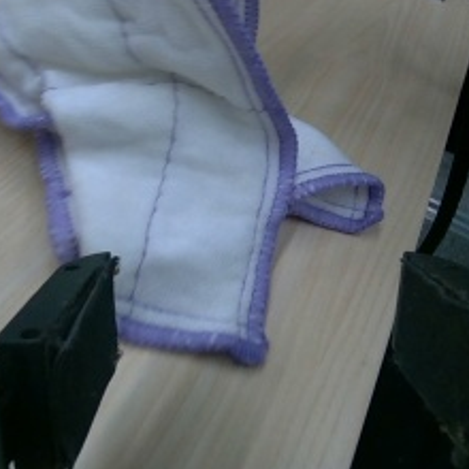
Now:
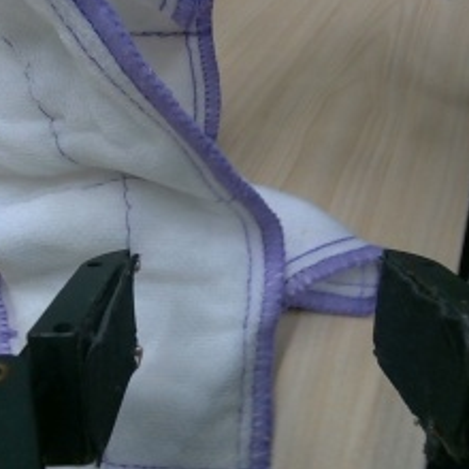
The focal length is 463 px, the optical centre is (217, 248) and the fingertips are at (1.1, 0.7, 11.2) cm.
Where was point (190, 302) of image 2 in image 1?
[217, 189]
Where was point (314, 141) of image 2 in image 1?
[320, 92]
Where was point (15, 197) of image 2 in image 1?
[82, 83]
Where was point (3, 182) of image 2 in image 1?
[70, 71]
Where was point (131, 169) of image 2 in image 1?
[185, 70]
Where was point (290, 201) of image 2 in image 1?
[304, 127]
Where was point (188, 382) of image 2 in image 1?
[208, 251]
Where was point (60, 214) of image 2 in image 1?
[122, 98]
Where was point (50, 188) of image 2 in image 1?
[112, 77]
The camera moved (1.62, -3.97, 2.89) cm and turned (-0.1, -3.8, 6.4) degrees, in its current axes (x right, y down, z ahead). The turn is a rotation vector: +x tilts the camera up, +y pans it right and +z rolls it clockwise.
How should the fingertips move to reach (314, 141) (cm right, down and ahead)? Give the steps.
In image 1: (320, 92)
Lens distortion: small
With the camera's turn undone = (320, 92) rotated by (0.1, 3.8, -6.4) degrees = (334, 76)
Disparity in y = 76 − 141 = -65 px
Pixels from centre = 76 − 248 = -172 px
Depth = (focal length × move down − pixels from centre × move ahead) ÷ disparity = (463 × (-3.97) − (-172) × 2.89) ÷ (-65) = (-1838.11 − (-497.08)) ÷ (-65) = -1341.03 ÷ (-65) = 20.6 cm
Right of the camera = (x − centre x) × depth ÷ focal length = (314 − 217) × 20.6 ÷ 463 = 4.3 cm
Down from the camera = (y − centre y) × depth ÷ focal length = (141 − 248) × 20.6 ÷ 463 = -4.8 cm
From the fingertips = (right, down, depth) − fingertips = (4.3, -4.8, 20.6) − (1.1, 0.7, 11.2) = (3.2, -5.5, 9.4) cm
Between the fingers? no
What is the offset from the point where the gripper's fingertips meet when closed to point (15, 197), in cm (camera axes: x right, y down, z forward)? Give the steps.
In image 1: (82, 83)
Lens distortion: small
With the camera's turn undone = (82, 83) rotated by (0.1, 3.8, -6.4) degrees = (97, 99)
Disparity in y = 99 − 197 = -98 px
Pixels from centre = 99 − 248 = -149 px
Depth = (focal length × move down − pixels from centre × move ahead) ÷ disparity = (463 × (-3.97) − (-149) × 2.89) ÷ (-98) = (-1838.11 − (-430.61)) ÷ (-98) = -1407.5 ÷ (-98) = 14.4 cm
Right of the camera = (x − centre x) × depth ÷ focal length = (15 − 217) × 14.4 ÷ 463 = -6.3 cm
Down from the camera = (y − centre y) × depth ÷ focal length = (197 − 248) × 14.4 ÷ 463 = -1.6 cm
From the fingertips = (right, down, depth) − fingertips = (-6.3, -1.6, 14.4) − (1.1, 0.7, 11.2) = (-7.4, -2.3, 3.2) cm
Between the fingers? no
